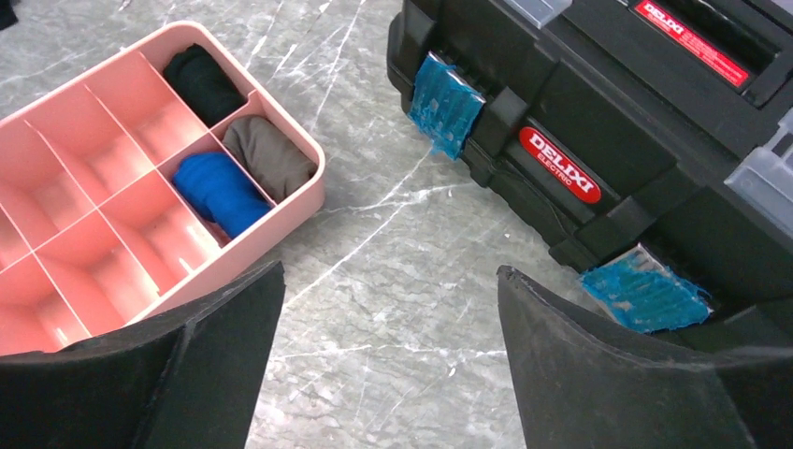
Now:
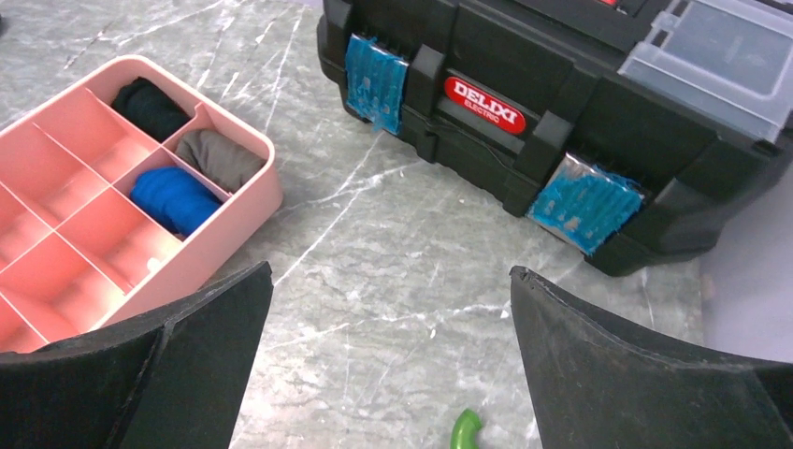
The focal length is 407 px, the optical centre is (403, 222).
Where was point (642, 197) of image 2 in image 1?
[711, 311]
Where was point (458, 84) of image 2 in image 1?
[536, 137]
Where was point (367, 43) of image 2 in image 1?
[444, 68]
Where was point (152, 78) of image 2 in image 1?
[208, 48]
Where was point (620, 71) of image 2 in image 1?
[727, 181]
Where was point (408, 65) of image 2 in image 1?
[484, 103]
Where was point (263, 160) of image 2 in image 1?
[311, 166]
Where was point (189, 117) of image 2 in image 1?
[240, 101]
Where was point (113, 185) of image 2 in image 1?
[157, 168]
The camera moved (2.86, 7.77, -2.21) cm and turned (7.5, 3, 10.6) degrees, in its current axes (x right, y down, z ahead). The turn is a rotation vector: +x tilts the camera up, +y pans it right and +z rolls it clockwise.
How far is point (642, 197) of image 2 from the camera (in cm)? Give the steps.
Same point in image 1: (711, 311)
Lens distortion: small
Corrected for the turn = (711, 311) rotated by (-7.5, -3, -10.6) degrees = (702, 307)
Disparity in y = 307 − 197 = 110 px
Pixels from centre = 307 − 222 = 85 px
Depth = (focal length × move down − pixels from centre × move ahead) / disparity = (407 × 7.77 − 85 × (-2.21)) / 110 = (3162.39 − (-187.85)) / 110 = 3350.24 / 110 = 30.5 cm
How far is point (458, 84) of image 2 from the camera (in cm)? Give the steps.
Same point in image 1: (536, 137)
Lens distortion: small
Corrected for the turn = (536, 137) rotated by (-7.5, -3, -10.6) degrees = (498, 172)
Disparity in y = 172 − 84 = 88 px
Pixels from centre = 172 − 222 = -50 px
Depth = (focal length × move down − pixels from centre × move ahead) / disparity = (407 × 7.77 − (-50) × (-2.21)) / 88 = (3162.39 − 110.5) / 88 = 3051.89 / 88 = 34.7 cm
